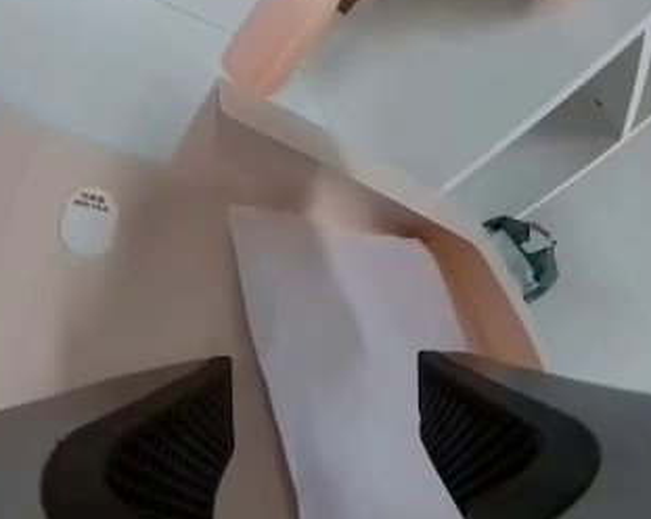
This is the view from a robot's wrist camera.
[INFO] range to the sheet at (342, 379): 14 cm
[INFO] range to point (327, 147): 13 cm
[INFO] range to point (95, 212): 10 cm
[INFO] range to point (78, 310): 9 cm
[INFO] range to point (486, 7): 17 cm
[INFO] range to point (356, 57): 26 cm
